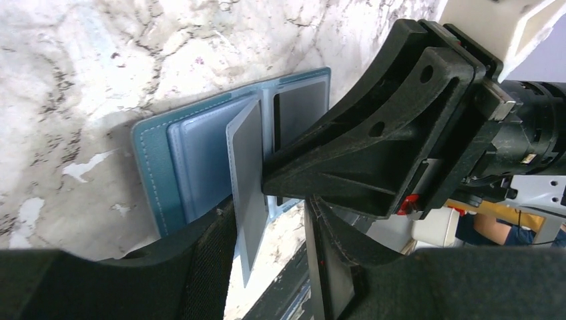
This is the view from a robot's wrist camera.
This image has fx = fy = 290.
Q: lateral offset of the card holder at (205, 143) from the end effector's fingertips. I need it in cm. left: 3.1 centimeters
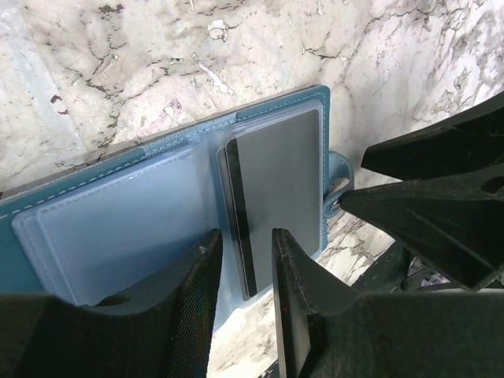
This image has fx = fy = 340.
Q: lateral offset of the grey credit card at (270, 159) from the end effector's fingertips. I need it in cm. right: 1.1 centimeters
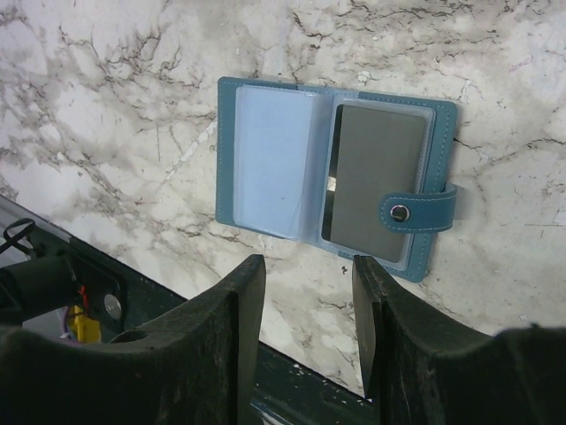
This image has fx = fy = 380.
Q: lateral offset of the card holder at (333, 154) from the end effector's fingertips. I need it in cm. right: 1.2 centimeters
